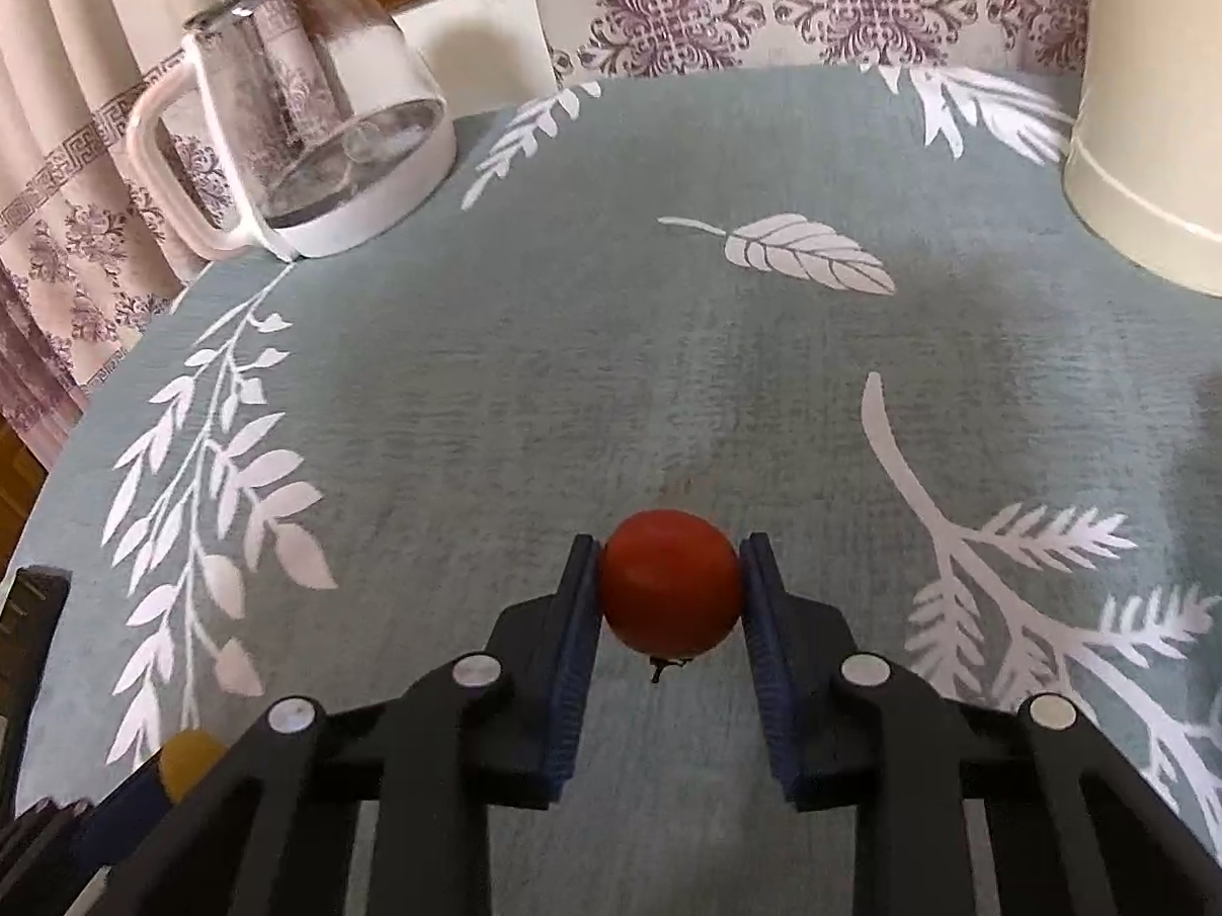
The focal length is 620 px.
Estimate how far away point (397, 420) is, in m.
0.227
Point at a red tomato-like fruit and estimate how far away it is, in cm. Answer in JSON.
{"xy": [667, 573], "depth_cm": 10.6}
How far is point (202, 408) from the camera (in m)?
0.264
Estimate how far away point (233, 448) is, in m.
0.238
